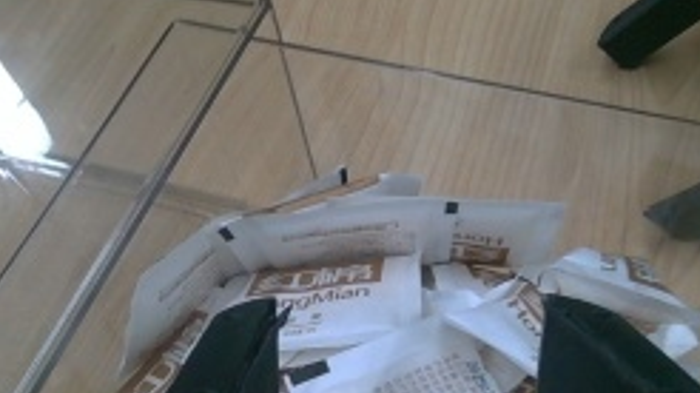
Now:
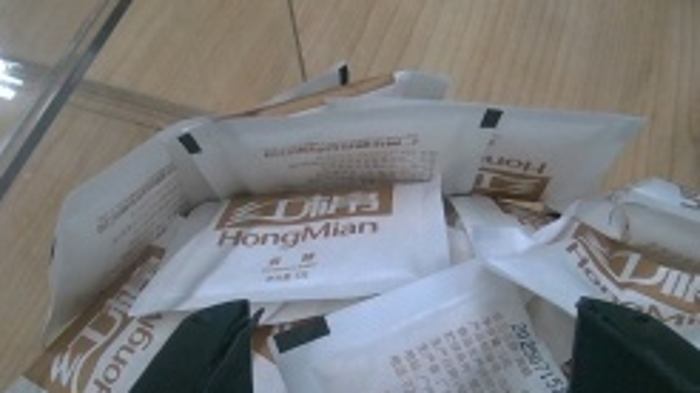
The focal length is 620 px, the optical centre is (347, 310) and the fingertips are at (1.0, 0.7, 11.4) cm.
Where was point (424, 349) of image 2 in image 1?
[399, 381]
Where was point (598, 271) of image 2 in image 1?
[535, 320]
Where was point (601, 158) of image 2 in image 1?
[545, 232]
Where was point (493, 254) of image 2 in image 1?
[450, 311]
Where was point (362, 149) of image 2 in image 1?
[357, 232]
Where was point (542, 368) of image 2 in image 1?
out of view
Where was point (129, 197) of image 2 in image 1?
[181, 275]
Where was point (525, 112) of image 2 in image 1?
[475, 202]
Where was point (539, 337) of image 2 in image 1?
[487, 371]
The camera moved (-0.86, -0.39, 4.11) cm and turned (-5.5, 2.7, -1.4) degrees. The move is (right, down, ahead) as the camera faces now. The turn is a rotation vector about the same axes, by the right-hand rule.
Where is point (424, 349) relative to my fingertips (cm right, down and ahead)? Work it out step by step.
Match in image 1: (399, 381)
Lens distortion: small
Corrected for the turn = (399, 381) rotated by (5.5, -2.7, 1.4) degrees = (368, 322)
Shift in x = 368 - 424 = -56 px
Pixels from centre = 368 - 347 = 21 px
Depth = (focal length * move right - pixels from centre * move ahead) / shift = (620 * (-0.86) - 21 * 4.11) / (-56) = (-533.2 - 86.31) / (-56) = -619.51 / (-56) = 11.1 cm
Right of the camera = (x - centre x) * depth / focal length = (424 - 347) * 11.1 / 620 = 1.4 cm
Down from the camera = (y - centre y) * depth / focal length = (349 - 310) * 11.1 / 620 = 0.7 cm
Offset = (right, down, depth) - fingertips = (1.4, 0.7, 11.1) - (1.0, 0.7, 11.4) = (0.4, 0.0, -0.3) cm
Between the fingers? yes
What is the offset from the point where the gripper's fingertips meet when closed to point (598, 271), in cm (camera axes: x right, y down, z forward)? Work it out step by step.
Match in image 1: (535, 320)
Lens distortion: small
Corrected for the turn = (535, 320) rotated by (5.5, -2.7, 1.4) degrees = (504, 265)
Shift in x = 504 - 598 = -94 px
Pixels from centre = 504 - 347 = 157 px
Depth = (focal length * move right - pixels from centre * move ahead) / shift = (620 * (-0.86) - 157 * 4.11) / (-94) = (-533.2 - 645.27) / (-94) = -1178.47 / (-94) = 12.5 cm
Right of the camera = (x - centre x) * depth / focal length = (598 - 347) * 12.5 / 620 = 5.1 cm
Down from the camera = (y - centre y) * depth / focal length = (271 - 310) * 12.5 / 620 = -0.8 cm
Offset = (right, down, depth) - fingertips = (5.1, -0.8, 12.5) - (1.0, 0.7, 11.4) = (4.1, -1.5, 1.1) cm
Between the fingers? no
